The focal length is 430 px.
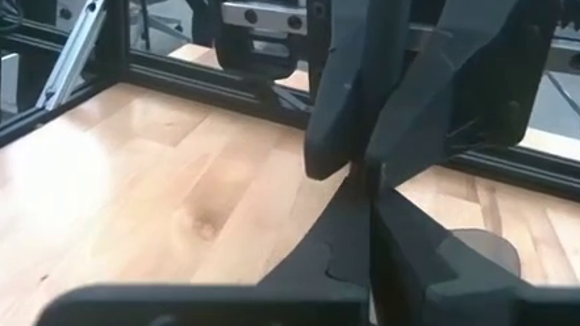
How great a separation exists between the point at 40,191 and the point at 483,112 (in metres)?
0.367

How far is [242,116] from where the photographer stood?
0.539 metres

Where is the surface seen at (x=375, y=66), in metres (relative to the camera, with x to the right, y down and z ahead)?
(0.021, -0.023, 0.100)

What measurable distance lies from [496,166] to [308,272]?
0.498 meters

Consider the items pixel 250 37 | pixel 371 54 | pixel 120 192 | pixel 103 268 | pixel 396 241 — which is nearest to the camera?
pixel 396 241

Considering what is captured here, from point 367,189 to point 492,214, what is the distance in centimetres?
40.0

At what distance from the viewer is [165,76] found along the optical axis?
0.557 meters

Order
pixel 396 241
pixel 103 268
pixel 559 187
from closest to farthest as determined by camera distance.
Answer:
pixel 396 241 → pixel 103 268 → pixel 559 187

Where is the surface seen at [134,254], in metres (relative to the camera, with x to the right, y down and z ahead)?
(-0.117, 0.068, 0.334)

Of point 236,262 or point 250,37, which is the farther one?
point 236,262

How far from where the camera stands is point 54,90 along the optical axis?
489 mm

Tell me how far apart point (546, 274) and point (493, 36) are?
0.343 meters

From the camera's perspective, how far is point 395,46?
96mm

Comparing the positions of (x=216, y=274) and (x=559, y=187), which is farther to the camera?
(x=559, y=187)

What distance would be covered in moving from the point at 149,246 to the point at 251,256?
0.080 metres

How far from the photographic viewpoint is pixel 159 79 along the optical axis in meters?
0.556

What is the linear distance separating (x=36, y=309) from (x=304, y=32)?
0.818 ft

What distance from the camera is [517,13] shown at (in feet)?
0.390

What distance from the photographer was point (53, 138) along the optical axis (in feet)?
1.453

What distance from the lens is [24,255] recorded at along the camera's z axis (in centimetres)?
31.9

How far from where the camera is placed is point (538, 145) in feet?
1.876

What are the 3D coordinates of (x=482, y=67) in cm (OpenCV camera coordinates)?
(5.9, -2.9, 12.6)

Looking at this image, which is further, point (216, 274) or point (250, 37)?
point (216, 274)
